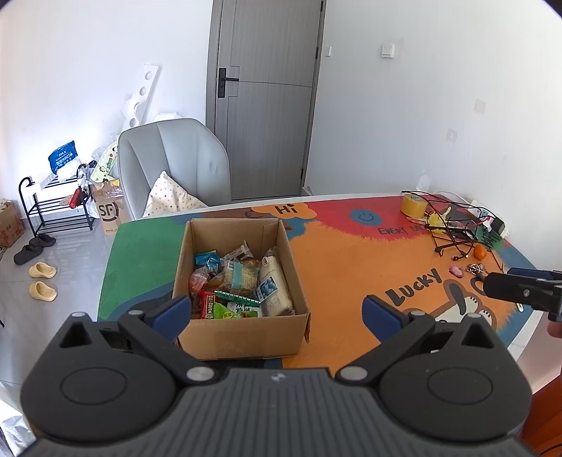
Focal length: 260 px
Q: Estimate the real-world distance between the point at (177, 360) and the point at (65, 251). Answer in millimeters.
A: 2119
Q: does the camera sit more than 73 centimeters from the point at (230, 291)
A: No
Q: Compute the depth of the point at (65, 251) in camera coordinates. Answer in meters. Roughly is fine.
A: 1.49
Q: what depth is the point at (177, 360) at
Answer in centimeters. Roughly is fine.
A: 6
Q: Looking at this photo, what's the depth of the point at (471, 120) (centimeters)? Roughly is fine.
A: 77
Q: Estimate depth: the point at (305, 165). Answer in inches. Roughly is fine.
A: 91
